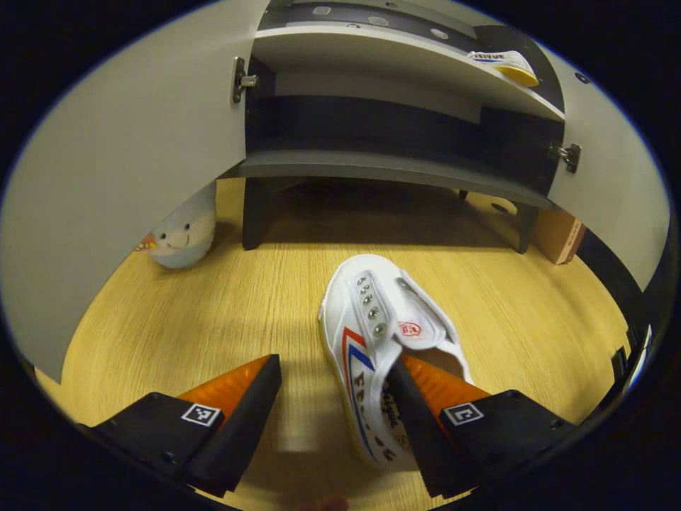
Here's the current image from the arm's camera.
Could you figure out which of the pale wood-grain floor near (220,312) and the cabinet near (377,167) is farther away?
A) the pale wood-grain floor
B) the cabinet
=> B
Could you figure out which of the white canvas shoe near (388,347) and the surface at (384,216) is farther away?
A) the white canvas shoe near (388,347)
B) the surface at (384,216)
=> B
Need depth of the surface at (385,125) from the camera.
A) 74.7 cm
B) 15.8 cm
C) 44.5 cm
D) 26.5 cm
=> C
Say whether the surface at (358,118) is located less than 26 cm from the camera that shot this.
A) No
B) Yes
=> A
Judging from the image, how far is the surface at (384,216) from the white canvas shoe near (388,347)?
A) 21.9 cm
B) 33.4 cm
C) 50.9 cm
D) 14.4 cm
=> B
